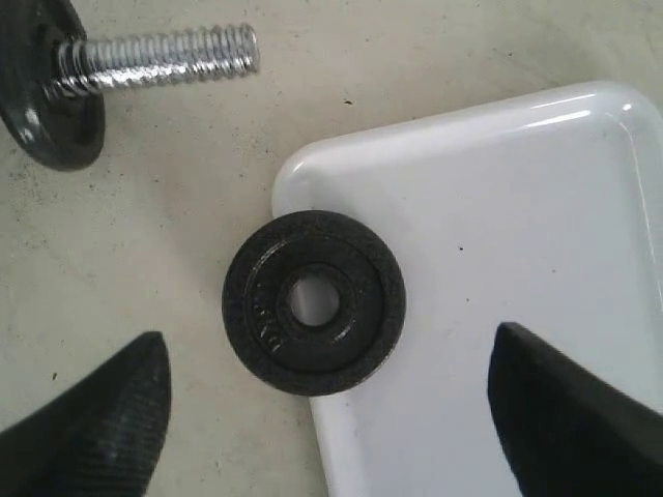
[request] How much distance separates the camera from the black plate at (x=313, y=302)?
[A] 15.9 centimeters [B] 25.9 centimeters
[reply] B
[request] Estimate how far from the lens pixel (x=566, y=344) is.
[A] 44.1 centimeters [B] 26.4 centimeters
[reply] B
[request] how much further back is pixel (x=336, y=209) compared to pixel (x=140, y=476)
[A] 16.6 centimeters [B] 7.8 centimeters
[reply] A
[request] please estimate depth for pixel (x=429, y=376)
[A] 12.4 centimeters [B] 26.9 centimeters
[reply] B
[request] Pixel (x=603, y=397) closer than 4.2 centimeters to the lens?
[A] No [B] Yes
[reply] A
